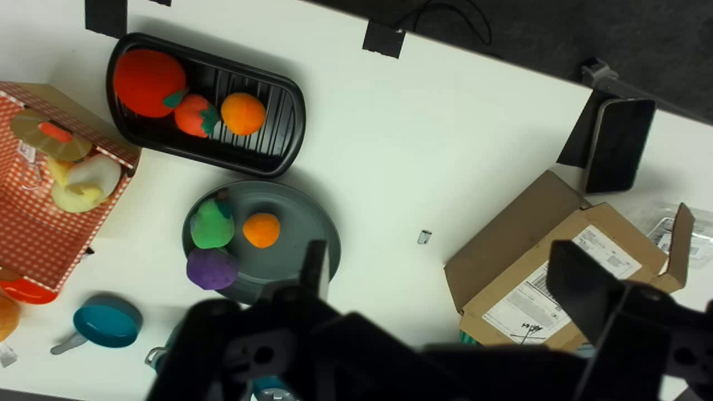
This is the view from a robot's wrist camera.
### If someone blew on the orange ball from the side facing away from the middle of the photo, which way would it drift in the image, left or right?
Right

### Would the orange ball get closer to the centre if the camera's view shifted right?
No

